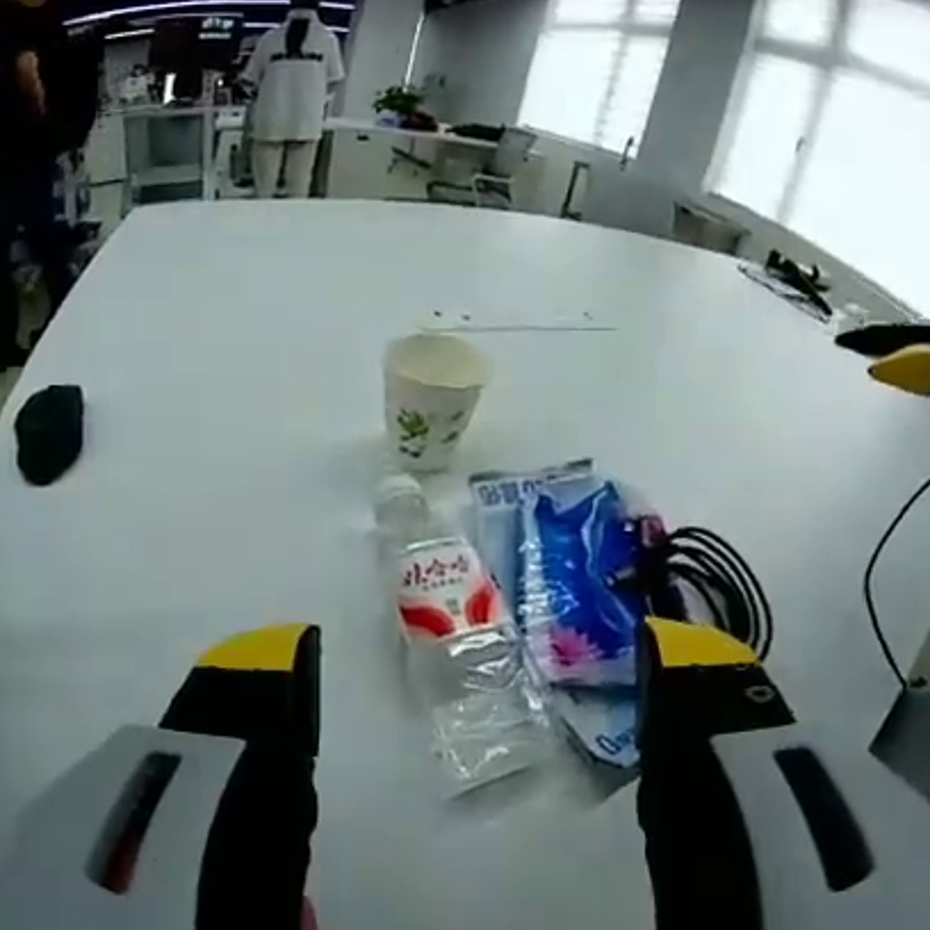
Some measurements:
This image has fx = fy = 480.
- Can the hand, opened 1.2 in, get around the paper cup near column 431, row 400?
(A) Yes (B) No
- (B) No
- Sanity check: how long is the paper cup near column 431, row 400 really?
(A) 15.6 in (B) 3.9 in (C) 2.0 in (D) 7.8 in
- (B) 3.9 in
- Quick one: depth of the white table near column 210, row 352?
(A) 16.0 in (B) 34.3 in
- (A) 16.0 in
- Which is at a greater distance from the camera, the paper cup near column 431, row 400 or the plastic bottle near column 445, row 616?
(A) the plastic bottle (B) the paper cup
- (B) the paper cup
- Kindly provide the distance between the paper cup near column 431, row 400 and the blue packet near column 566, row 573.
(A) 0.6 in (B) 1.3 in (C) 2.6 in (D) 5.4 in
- (D) 5.4 in
